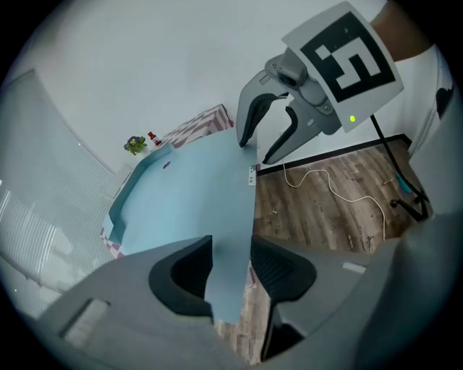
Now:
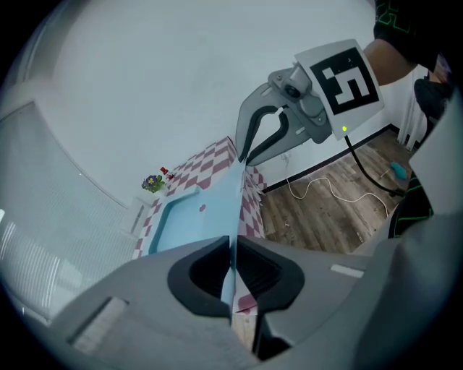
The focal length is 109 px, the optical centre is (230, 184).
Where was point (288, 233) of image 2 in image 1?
[274, 220]
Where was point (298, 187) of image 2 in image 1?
[294, 175]
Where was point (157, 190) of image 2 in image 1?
[138, 152]
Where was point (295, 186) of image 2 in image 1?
[291, 173]
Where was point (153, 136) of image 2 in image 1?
[145, 100]
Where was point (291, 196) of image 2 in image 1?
[284, 182]
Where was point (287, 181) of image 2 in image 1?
[283, 166]
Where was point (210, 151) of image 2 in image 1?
[199, 116]
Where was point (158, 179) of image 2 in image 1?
[141, 141]
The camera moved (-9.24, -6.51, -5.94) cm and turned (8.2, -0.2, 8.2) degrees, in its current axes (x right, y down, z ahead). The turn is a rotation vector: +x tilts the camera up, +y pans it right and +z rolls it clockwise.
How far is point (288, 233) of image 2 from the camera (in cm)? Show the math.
Same point in image 1: (274, 220)
Lens distortion: too large to triangulate
Estimated depth: about 81.3 cm
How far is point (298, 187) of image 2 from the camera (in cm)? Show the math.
Same point in image 1: (294, 175)
Lens distortion: too large to triangulate
Estimated depth: about 100.0 cm
